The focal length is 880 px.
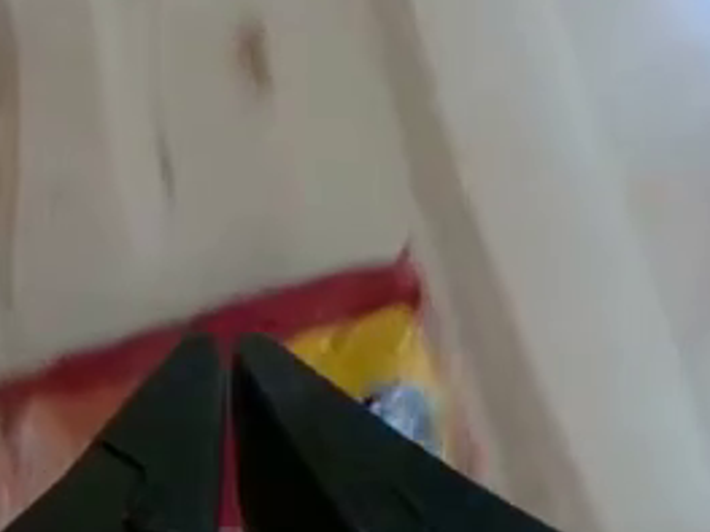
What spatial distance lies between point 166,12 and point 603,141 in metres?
0.121

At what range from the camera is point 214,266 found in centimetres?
20.6

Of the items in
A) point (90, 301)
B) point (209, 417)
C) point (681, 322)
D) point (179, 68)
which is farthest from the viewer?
point (681, 322)

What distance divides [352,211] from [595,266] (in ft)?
0.210

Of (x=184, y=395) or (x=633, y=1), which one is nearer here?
(x=184, y=395)

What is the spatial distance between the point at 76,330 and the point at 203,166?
5.1cm

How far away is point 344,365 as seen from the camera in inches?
7.10

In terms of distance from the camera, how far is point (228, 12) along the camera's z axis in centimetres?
22.9

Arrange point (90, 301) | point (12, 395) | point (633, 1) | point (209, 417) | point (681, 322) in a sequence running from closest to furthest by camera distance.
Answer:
1. point (209, 417)
2. point (12, 395)
3. point (90, 301)
4. point (681, 322)
5. point (633, 1)

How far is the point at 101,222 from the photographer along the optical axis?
200 mm

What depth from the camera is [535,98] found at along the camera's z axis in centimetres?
25.2

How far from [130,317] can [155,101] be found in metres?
0.056

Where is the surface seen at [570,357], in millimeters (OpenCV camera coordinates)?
(50, 22, 231)

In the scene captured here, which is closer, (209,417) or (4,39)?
(209,417)

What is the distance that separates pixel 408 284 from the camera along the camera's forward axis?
0.659 feet

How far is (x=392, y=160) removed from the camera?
0.231 m

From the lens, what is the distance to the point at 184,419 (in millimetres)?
80

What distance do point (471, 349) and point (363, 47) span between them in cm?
8.3

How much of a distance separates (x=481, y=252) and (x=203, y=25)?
9.1cm

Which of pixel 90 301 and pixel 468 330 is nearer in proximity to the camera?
pixel 90 301

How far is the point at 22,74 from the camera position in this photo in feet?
0.671

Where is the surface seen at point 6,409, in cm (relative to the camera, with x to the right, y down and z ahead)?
(-6.6, 2.8, 16.0)

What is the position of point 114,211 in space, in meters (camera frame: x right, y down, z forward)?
(-0.056, -0.013, 0.202)
